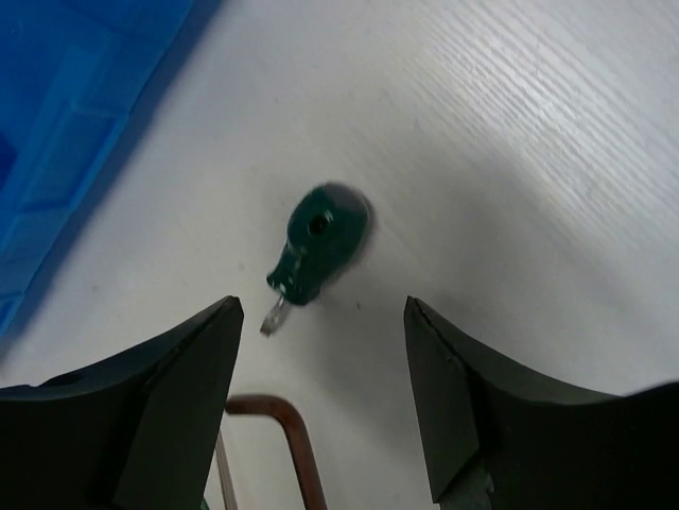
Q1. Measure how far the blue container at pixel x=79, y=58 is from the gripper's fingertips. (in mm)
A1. The Euclidean distance from the gripper fingertips to the blue container is 145 mm.

